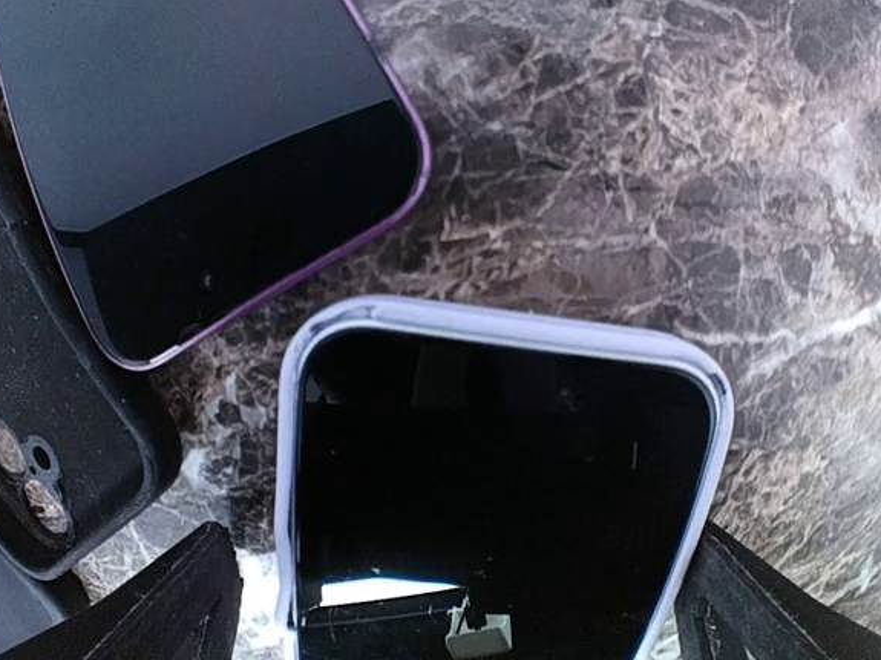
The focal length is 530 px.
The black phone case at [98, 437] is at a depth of 89 millimeters.
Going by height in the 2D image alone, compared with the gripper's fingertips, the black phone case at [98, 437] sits higher.
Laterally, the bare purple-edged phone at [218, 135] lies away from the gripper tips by 39 millimeters left.
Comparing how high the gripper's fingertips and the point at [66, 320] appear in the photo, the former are lower.
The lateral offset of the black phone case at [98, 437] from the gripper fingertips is 74 millimeters left.
